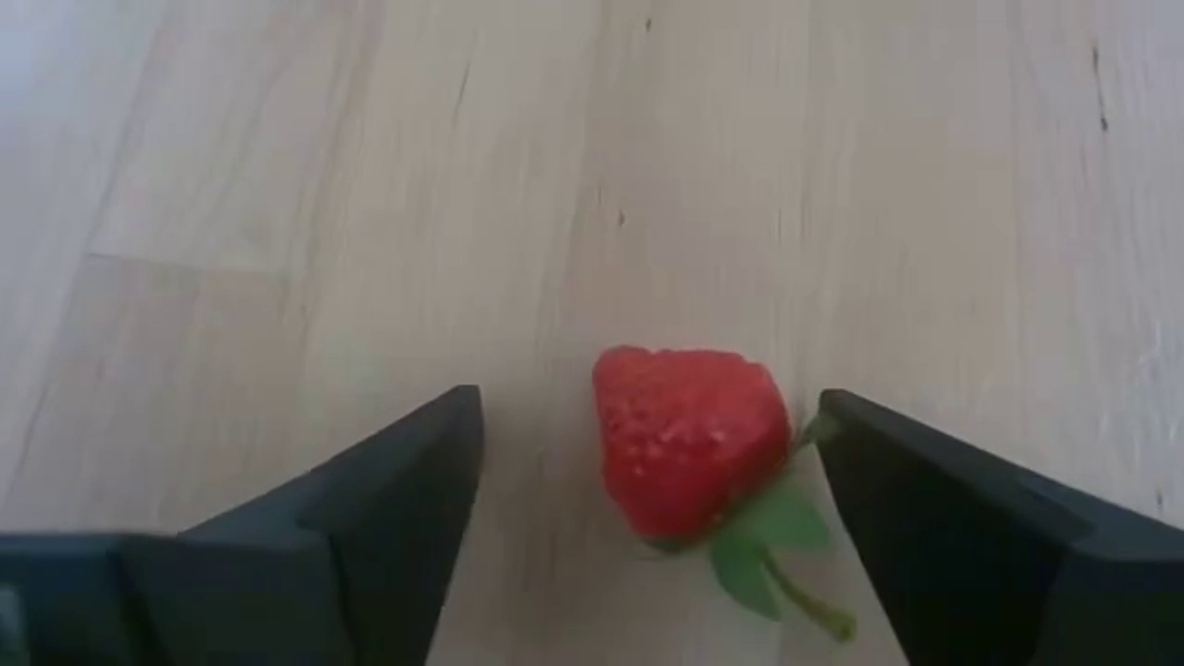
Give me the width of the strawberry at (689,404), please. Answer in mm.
It measures about 31 millimeters.

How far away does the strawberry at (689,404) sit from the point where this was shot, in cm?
Close to 9.7 centimeters.

